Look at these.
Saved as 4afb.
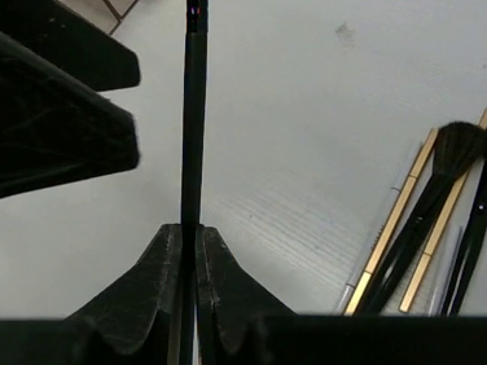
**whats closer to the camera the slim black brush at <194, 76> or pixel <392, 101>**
the slim black brush at <194, 76>

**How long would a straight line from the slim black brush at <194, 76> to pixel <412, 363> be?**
11.4 centimetres

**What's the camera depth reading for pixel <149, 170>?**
42.1 centimetres

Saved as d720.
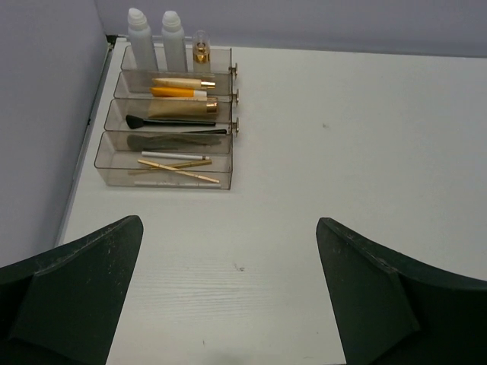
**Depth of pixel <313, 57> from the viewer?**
74.3 centimetres

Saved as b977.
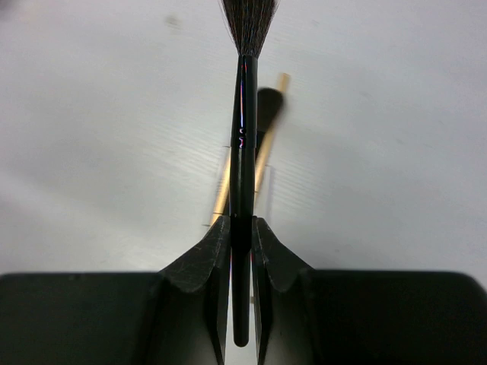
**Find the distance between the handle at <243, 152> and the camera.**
13.4 centimetres

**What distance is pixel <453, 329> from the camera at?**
3.0 centimetres

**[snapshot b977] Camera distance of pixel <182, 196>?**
27.8 centimetres

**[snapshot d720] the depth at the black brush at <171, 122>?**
59.6 centimetres

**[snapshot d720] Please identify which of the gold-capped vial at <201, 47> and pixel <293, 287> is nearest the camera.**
pixel <293, 287>

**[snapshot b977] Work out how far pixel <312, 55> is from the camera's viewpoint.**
27.8 centimetres

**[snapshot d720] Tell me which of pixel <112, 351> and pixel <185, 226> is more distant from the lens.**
pixel <185, 226>

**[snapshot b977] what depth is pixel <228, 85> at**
28.4 centimetres

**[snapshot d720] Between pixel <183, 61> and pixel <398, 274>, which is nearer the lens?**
pixel <398, 274>

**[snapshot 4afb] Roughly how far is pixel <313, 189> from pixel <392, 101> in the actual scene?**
8.9 centimetres

